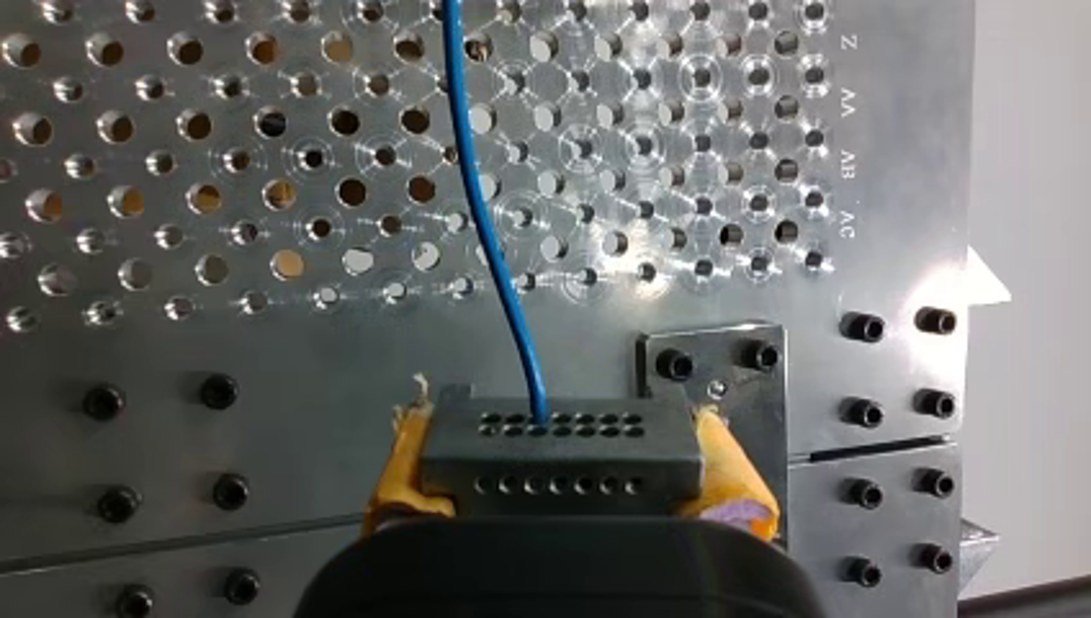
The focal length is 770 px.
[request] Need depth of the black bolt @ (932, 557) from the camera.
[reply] ~288 millimetres
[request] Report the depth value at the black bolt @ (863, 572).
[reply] ~281 millimetres
